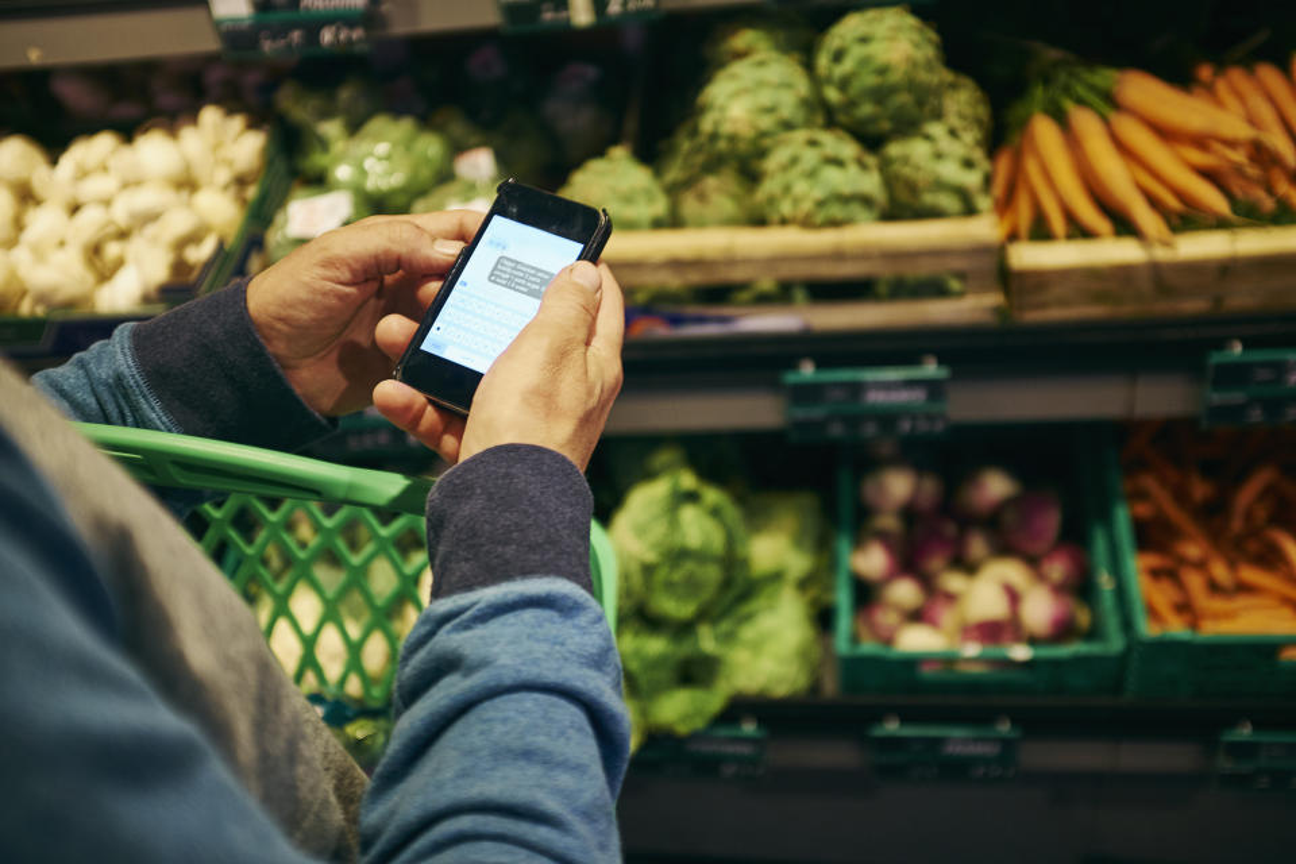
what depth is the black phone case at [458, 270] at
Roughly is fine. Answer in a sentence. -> Seen from the camera, the black phone case at [458, 270] lies at a depth of 57 cm.
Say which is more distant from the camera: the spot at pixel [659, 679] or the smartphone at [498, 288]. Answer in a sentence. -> Between the spot at pixel [659, 679] and the smartphone at [498, 288], the more distant from the lens is the spot at pixel [659, 679].
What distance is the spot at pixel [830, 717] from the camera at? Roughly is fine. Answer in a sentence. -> From the viewpoint of this photo, the spot at pixel [830, 717] is 80 cm away.
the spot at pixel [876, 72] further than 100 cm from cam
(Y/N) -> N
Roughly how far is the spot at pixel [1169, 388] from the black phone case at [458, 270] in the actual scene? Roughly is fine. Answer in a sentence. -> The spot at pixel [1169, 388] and the black phone case at [458, 270] sit about 41 cm from each other.
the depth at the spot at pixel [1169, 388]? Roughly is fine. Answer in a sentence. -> Measured from the camera, the spot at pixel [1169, 388] is 69 cm away.
